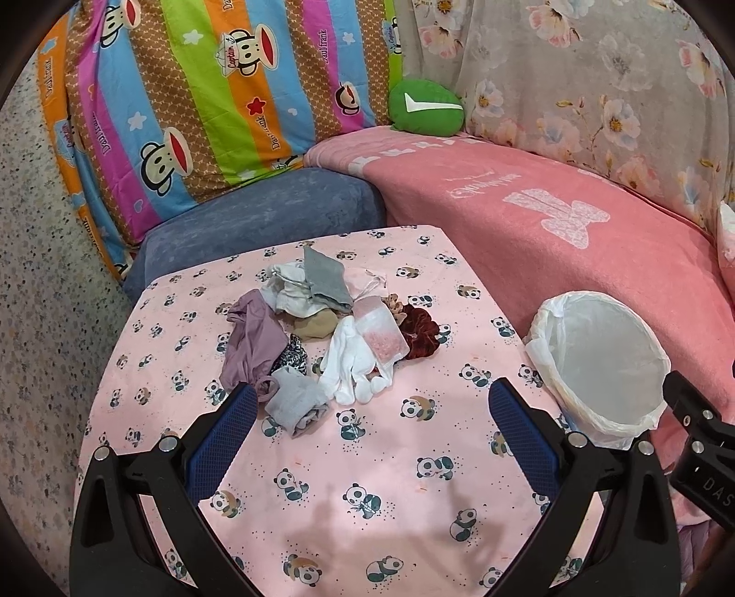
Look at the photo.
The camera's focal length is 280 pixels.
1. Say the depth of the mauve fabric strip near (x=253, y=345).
308 mm
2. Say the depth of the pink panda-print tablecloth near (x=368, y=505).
206 mm
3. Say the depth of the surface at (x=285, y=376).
268 mm
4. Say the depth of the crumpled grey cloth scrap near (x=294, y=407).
248 mm
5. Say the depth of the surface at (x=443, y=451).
240 mm
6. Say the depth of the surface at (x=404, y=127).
1113 mm
